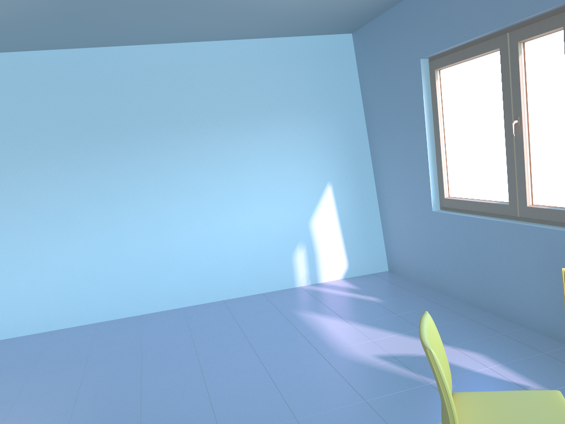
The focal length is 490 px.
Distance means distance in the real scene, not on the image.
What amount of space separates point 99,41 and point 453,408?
13.4 feet

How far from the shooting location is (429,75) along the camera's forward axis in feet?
13.3

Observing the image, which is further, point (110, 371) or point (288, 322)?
point (288, 322)

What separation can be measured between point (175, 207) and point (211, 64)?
1427mm

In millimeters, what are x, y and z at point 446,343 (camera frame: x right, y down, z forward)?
(1073, 860, 3199)

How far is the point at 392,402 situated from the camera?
257 cm

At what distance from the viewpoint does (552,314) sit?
120 inches

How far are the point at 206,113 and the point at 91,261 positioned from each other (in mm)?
1747

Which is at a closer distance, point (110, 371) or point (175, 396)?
point (175, 396)

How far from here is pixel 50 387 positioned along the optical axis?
325 cm

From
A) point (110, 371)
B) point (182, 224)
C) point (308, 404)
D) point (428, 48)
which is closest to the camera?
point (308, 404)

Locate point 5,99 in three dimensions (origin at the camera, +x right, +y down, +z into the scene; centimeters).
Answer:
(-242, -98, 427)

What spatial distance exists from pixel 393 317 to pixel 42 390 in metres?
2.52

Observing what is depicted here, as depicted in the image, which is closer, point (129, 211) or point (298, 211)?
point (129, 211)

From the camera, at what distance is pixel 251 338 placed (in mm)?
3696

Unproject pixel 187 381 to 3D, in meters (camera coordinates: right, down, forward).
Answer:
(-0.60, 1.07, 3.10)

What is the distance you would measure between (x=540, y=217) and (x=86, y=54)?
13.0ft

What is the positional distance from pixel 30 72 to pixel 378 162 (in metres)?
3.36

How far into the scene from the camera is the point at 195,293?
4.70m

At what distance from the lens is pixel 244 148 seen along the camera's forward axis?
4.80 m

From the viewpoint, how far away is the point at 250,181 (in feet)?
15.7

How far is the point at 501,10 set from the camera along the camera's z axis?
10.1 feet

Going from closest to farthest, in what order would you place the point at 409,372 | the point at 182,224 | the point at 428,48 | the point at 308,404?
1. the point at 308,404
2. the point at 409,372
3. the point at 428,48
4. the point at 182,224
